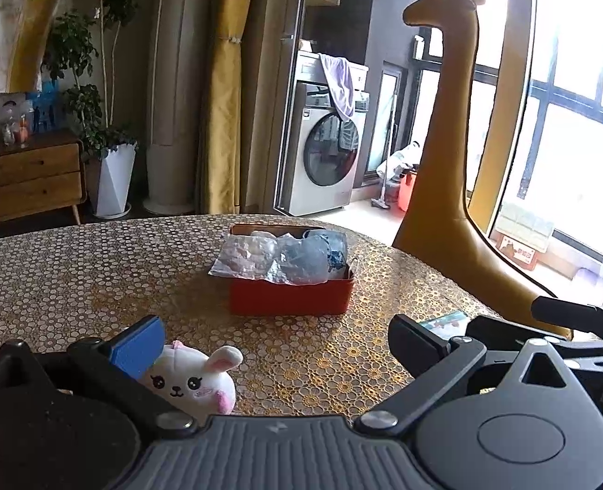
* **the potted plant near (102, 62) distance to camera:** 135 cm
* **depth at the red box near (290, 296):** 49 cm
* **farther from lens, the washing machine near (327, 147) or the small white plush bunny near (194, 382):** the washing machine
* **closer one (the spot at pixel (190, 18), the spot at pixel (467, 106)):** the spot at pixel (467, 106)
